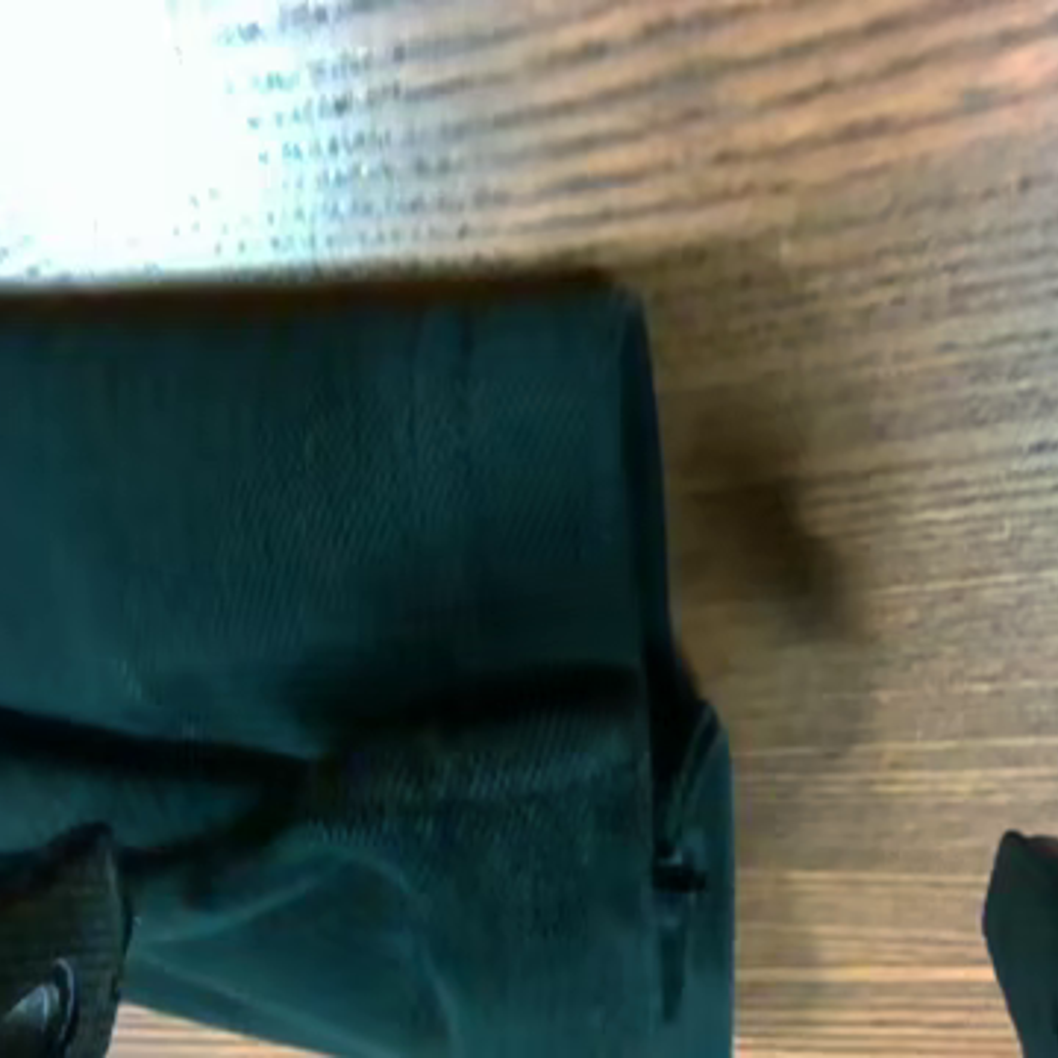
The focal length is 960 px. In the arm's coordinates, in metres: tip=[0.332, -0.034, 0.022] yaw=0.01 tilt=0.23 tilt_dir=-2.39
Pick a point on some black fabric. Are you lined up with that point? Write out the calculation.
Black fabric: pixel (192, 574)
Spot straight below the gripper: (594, 796)
Offset right in the picture ≈ -0.048 m
Offset up in the picture ≈ 0.017 m
Picture right, in the arm's axes = (cos(yaw), sin(yaw)) = (cos(0.01), sin(0.01)) = (1.000, 0.010)
Picture up, in the arm's axes = (-sin(yaw), cos(yaw)) = (-0.010, 1.000)
Move = offset right * picture right + offset up * picture up = -0.048 * (1.000, 0.010) + 0.017 * (-0.010, 1.000) = (-0.048, 0.017) m
New position = tip + move = (0.332, -0.034) + (-0.048, 0.017) = (0.284, -0.017) m
Length of the move = sqrt((-0.048)^2 + 0.017^2) = 0.051 m
Lined up (within 0.02 m)? 0.051 >= 0.02, so no
